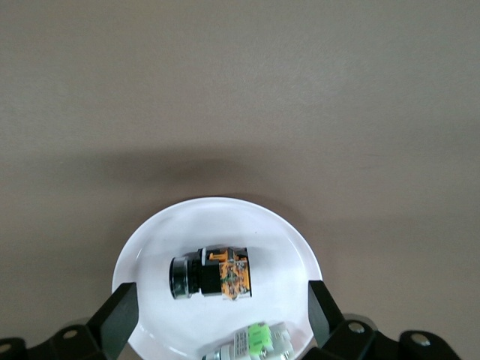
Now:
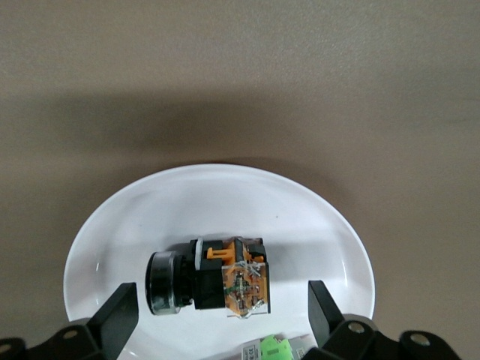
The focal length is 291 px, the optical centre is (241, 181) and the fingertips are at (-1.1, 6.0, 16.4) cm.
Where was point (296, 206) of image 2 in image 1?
[268, 225]
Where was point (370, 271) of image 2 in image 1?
[317, 267]
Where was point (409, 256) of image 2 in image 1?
[346, 259]
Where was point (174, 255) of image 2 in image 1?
[187, 259]
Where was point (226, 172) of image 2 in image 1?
[221, 203]
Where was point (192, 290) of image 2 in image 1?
[200, 280]
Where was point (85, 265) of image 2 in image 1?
[127, 267]
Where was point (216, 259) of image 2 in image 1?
[215, 259]
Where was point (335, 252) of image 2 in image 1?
[296, 256]
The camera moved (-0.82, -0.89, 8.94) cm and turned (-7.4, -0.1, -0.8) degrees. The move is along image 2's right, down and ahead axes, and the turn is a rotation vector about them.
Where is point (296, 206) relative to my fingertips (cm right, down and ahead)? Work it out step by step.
Same point in image 1: (268, 225)
Lens distortion: small
With the camera's turn undone = (268, 225) rotated by (7.4, 0.1, 0.8) degrees = (268, 187)
Shift in x = 268 - 296 = -28 px
Pixels from centre = 268 - 241 = 27 px
Depth = (focal length * move right - pixels from centre * move ahead) / shift = (291 * (-0.82) - 27 * 8.94) / (-28) = (-238.62 - 241.38) / (-28) = -480 / (-28) = 17.1 cm
Right of the camera = (x - centre x) * depth / focal length = (296 - 241) * 17.1 / 291 = 3.2 cm
Down from the camera = (y - centre y) * depth / focal length = (206 - 181) * 17.1 / 291 = 1.5 cm
From the fingertips = (right, down, depth) - fingertips = (3.2, 1.5, 17.1) - (-1.1, 6.0, 16.4) = (4.3, -4.5, 0.7) cm
Between the fingers? no
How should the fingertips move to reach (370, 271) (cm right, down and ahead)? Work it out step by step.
Same point in image 1: (317, 267)
Lens distortion: small
With the camera's turn undone = (317, 267) rotated by (7.4, 0.1, 0.8) degrees = (314, 228)
Shift in x = 314 - 370 = -56 px
Pixels from centre = 314 - 241 = 73 px
Depth = (focal length * move right - pixels from centre * move ahead) / shift = (291 * (-0.82) - 73 * 8.94) / (-56) = (-238.62 - 652.62) / (-56) = -891.24 / (-56) = 15.9 cm
Right of the camera = (x - centre x) * depth / focal length = (370 - 241) * 15.9 / 291 = 7.0 cm
Down from the camera = (y - centre y) * depth / focal length = (271 - 181) * 15.9 / 291 = 4.9 cm
From the fingertips = (right, down, depth) - fingertips = (7.0, 4.9, 15.9) - (-1.1, 6.0, 16.4) = (8.1, -1.1, -0.5) cm
Between the fingers? no
